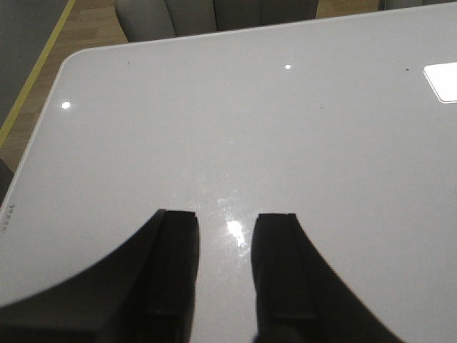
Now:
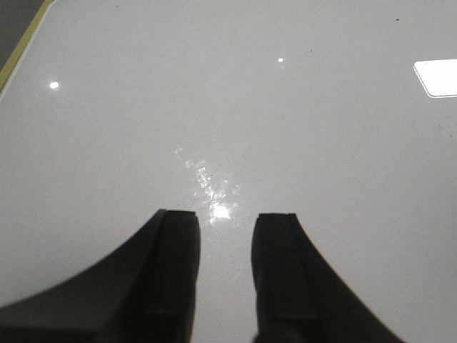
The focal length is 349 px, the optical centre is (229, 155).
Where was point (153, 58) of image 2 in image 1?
[165, 118]
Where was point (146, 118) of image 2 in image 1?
[161, 187]
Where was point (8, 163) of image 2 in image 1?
[30, 241]
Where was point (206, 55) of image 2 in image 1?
[217, 114]
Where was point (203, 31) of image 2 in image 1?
[212, 86]
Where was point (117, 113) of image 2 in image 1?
[133, 181]
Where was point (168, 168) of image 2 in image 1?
hidden
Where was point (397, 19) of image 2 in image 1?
[406, 68]
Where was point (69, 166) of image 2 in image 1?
[89, 242]
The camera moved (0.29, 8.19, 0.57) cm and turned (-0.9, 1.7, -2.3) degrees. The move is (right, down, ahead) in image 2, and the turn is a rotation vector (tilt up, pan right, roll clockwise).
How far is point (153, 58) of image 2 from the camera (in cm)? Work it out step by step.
In image 1: (165, 118)
Lens distortion: small
Corrected for the turn = (165, 118) rotated by (0.9, -1.7, 2.3) degrees = (156, 109)
Disparity in y = 109 - 58 = 51 px
Pixels from centre = 109 - 155 = -46 px
Depth = (focal length * move down - pixels from centre * move ahead) / disparity = (349 * 8.19 - (-46) * 0.57) / 51 = (2858.31 - (-26.22)) / 51 = 2884.53 / 51 = 56.6 cm
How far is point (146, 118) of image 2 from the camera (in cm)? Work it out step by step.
In image 1: (161, 187)
Lens distortion: small
Corrected for the turn = (161, 187) rotated by (0.9, -1.7, 2.3) degrees = (149, 179)
Disparity in y = 179 - 118 = 61 px
Pixels from centre = 179 - 155 = 24 px
Depth = (focal length * move down - pixels from centre * move ahead) / disparity = (349 * 8.19 - 24 * 0.57) / 61 = (2858.31 - 13.68) / 61 = 2844.63 / 61 = 46.6 cm
